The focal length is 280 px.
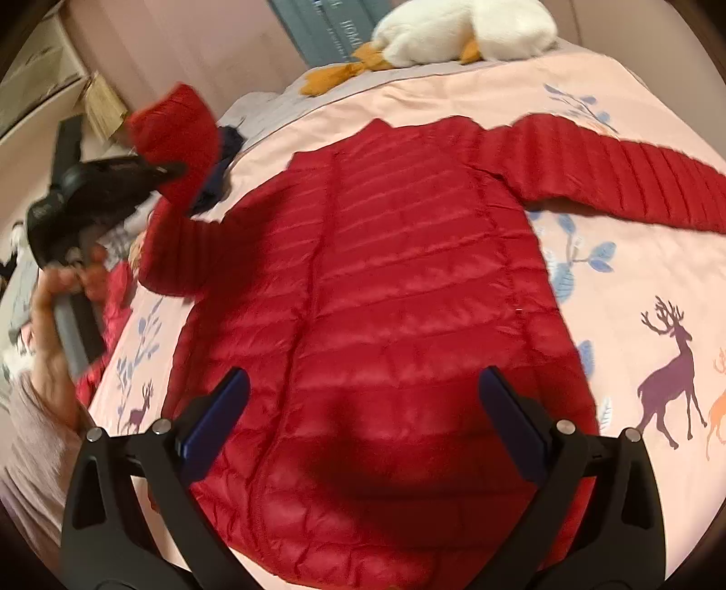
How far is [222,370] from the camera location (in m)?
0.24

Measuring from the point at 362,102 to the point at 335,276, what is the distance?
17.15 inches

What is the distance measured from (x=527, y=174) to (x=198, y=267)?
1.408 ft

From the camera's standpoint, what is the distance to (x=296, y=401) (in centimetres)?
18.4

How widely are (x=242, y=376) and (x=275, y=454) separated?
3.76 inches

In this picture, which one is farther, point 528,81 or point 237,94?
point 237,94

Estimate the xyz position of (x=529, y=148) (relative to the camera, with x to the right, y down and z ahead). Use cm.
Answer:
(17.2, -14.5, 22.4)

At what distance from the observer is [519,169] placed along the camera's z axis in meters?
0.22

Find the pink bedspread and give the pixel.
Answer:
(635,317)

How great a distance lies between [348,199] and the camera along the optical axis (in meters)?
0.32

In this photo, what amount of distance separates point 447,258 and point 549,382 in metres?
0.12

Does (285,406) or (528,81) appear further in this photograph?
(528,81)

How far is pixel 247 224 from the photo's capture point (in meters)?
0.39

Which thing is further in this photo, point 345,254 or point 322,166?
point 322,166

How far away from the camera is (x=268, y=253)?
0.32 metres

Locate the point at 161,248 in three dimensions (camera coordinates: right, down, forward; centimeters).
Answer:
(-27.1, -5.4, 30.1)

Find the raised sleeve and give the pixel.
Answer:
(181,135)

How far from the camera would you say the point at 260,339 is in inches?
9.40

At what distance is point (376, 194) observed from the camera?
300 mm
